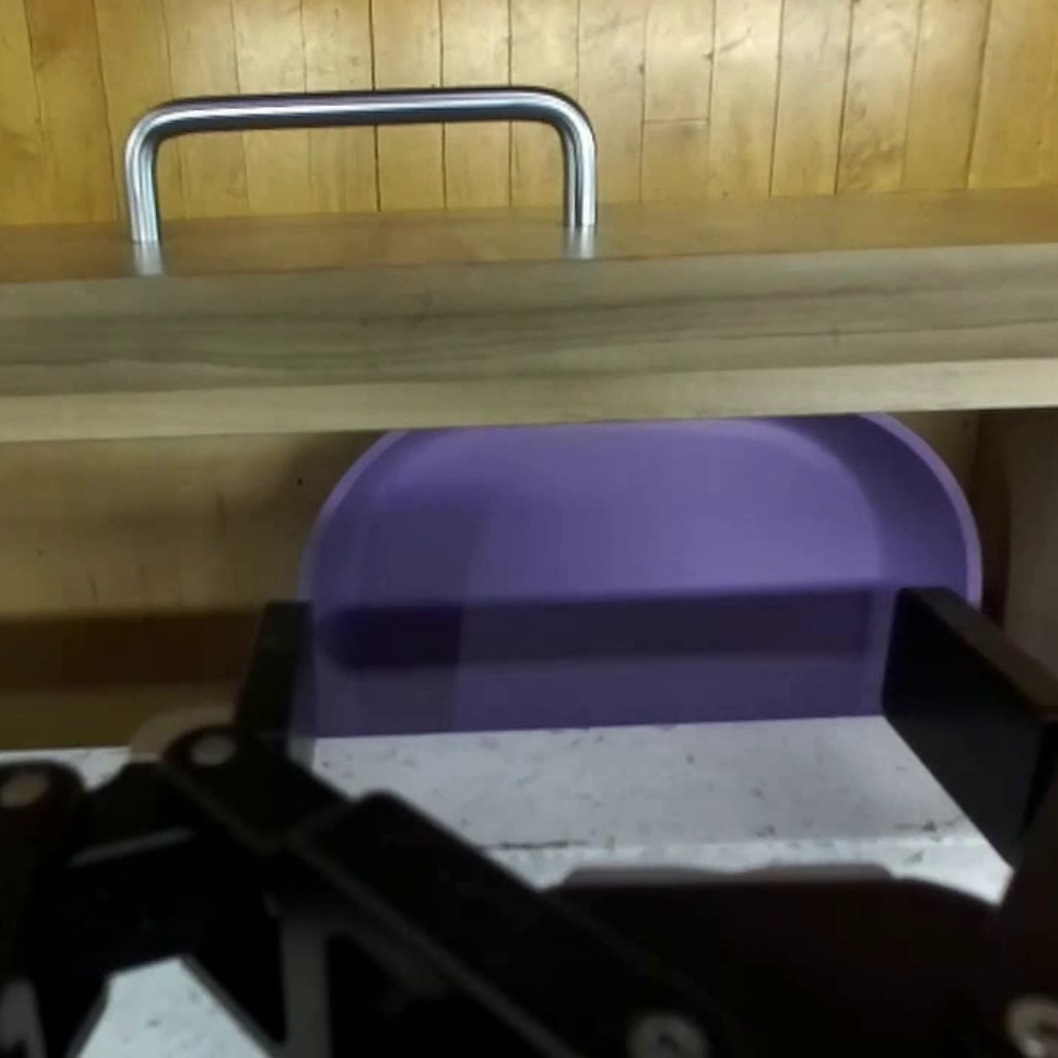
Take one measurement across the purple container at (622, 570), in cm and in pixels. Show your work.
Real size ≈ 18.2 cm
Edge pixels: (303, 586), (978, 561)
Apparent size = √((978 − 303)² + (586 − 561)²) = 675 px
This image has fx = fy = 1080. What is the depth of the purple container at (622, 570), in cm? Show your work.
Distance from the camera = focal length × real size / apparent size = 1080 × 18.2 / 675 = 29.1 cm
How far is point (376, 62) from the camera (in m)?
0.994
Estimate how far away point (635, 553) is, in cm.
30.4
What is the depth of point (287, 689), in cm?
13.1
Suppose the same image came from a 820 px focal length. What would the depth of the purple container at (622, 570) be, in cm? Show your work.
Distance from the camera = focal length × real size / apparent size = 820 × 18.2 / 675 = 22.1 cm
